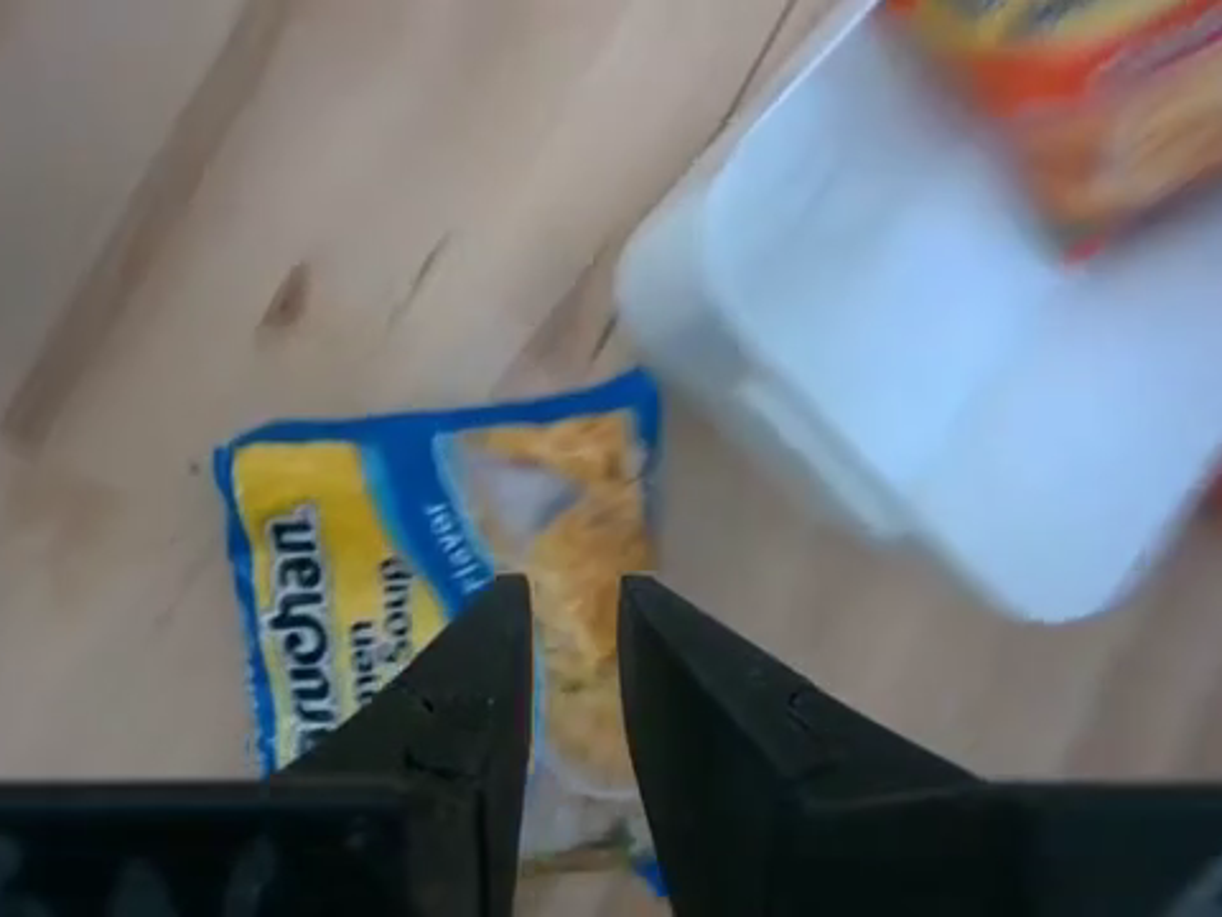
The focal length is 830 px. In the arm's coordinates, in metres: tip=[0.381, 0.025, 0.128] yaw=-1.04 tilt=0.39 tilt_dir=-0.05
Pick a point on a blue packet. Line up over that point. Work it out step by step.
Blue packet: at (441, 587)
Where the gripper would land: (455, 533)
Offset right in the image ~ -0.003 m
Offset up in the image ~ -0.013 m
Image right, in the arm's axes = (cos(yaw), sin(yaw)) = (cos(-1.04), sin(-1.04)) = (0.506, -0.862)
Image up, in the arm's axes = (-sin(yaw), cos(yaw)) = (0.862, 0.506)
Move = offset right * image right + offset up * image up = -0.003 * (0.506, -0.862) + (-0.013) * (0.862, 0.506) = (-0.013, -0.004) m
Target = tip + move = (0.381, 0.025) + (-0.013, -0.004) = (0.368, 0.021) m
Length of the move = sqrt((-0.013)**2 + (-0.004)**2) = 0.014 m
Lined up already (within 0.02 m)? 0.014 < 0.02, so yes
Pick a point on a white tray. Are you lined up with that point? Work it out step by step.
White tray: at (978, 383)
Where the gripper would land: (455, 533)
Offset right in the image ~ 0.175 m
Offset up in the image ~ 0.042 m
Image right, in the arm's axes = (cos(yaw), sin(yaw)) = (cos(-1.04), sin(-1.04)) = (0.506, -0.862)
Image up, in the arm's axes = (-sin(yaw), cos(yaw)) = (0.862, 0.506)
Move = offset right * image right + offset up * image up = 0.175 * (0.506, -0.862) + 0.042 * (0.862, 0.506) = (0.125, -0.130) m
Target = tip + move = (0.381, 0.025) + (0.125, -0.130) = (0.506, -0.105) m
Length of the move = sqrt(0.125**2 + (-0.130)**2) = 0.180 m
Lined up (within 0.02 m)? 0.180 >= 0.02, so no
